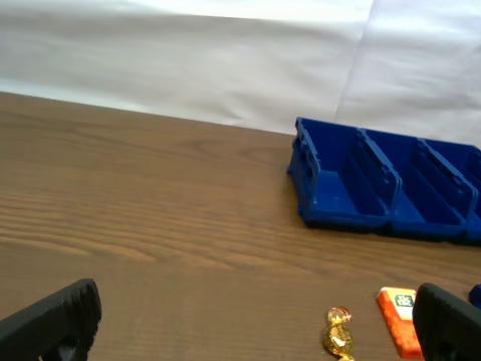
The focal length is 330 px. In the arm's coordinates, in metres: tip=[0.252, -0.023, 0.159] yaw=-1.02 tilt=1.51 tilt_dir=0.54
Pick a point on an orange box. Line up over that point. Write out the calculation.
Orange box: at (396, 298)
Going straight down, the gripper lands: below the image
Offset right in the image ≈ 0.160 m
Offset up in the image ≈ 0.155 m
Image right, in the arm's axes = (cos(yaw), sin(yaw)) = (cos(-1.02), sin(-1.02)) = (0.523, -0.852)
Image up, in the arm's axes = (-sin(yaw), cos(yaw)) = (0.852, 0.523)
Move = offset right · image right + offset up · image up = 0.160 · (0.523, -0.852) + 0.155 · (0.852, 0.523) = (0.216, -0.055) m
Target = tip + move = (0.252, -0.023) + (0.216, -0.055) = (0.468, -0.078) m
Length of the move = √(0.216² + (-0.055)²) = 0.223 m
Lined up before moving (within 0.02 m)? 0.223 ≥ 0.02, so no
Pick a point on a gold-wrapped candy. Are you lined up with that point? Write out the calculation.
Gold-wrapped candy: at (338, 340)
Going straight down, the gripper lands: below the image
Offset right in the image ≈ 0.095 m
Offset up in the image ≈ 0.100 m
Image right, in the arm's axes = (cos(yaw), sin(yaw)) = (cos(-1.02), sin(-1.02)) = (0.523, -0.852)
Image up, in the arm's axes = (-sin(yaw), cos(yaw)) = (0.852, 0.523)
Move = offset right · image right + offset up · image up = 0.095 · (0.523, -0.852) + 0.100 · (0.852, 0.523) = (0.135, -0.029) m
Target = tip + move = (0.252, -0.023) + (0.135, -0.029) = (0.387, -0.052) m
Length of the move = √(0.135² + (-0.029)²) = 0.138 m
Lined up (within 0.02 m)? 0.138 ≥ 0.02, so no
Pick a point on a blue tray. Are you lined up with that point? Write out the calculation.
Blue tray: at (396, 184)
Going straight down, the gripper lands: below the image
Offset right in the image ≈ 0.168 m
Offset up in the image ≈ 0.263 m
Image right, in the arm's axes = (cos(yaw), sin(yaw)) = (cos(-1.02), sin(-1.02)) = (0.523, -0.852)
Image up, in the arm's axes = (-sin(yaw), cos(yaw)) = (0.852, 0.523)
Move = offset right · image right + offset up · image up = 0.168 · (0.523, -0.852) + 0.263 · (0.852, 0.523) = (0.312, -0.006) m
Target = tip + move = (0.252, -0.023) + (0.312, -0.006) = (0.564, -0.029) m
Length of the move = √(0.312² + (-0.006)²) = 0.312 m
Lined up (within 0.02 m)? 0.312 ≥ 0.02, so no
